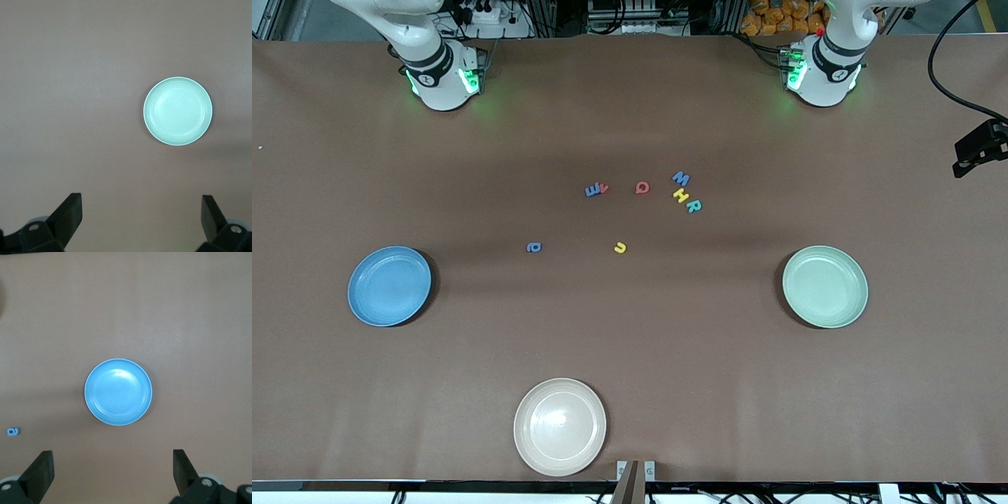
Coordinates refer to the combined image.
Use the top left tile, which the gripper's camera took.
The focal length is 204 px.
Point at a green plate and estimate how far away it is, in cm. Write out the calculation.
Location: (177, 111)
Edges: (162, 142), (193, 80)
Apparent size = √((193 − 162)² + (142 − 80)²) = 69 px
True size ≈ 20.0 cm
Distance = focal length × true size ÷ apparent size = 204 × 20.0 ÷ 69 = 59.1 cm
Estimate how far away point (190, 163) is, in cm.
63.7
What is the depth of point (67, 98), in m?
0.620
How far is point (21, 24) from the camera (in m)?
0.594
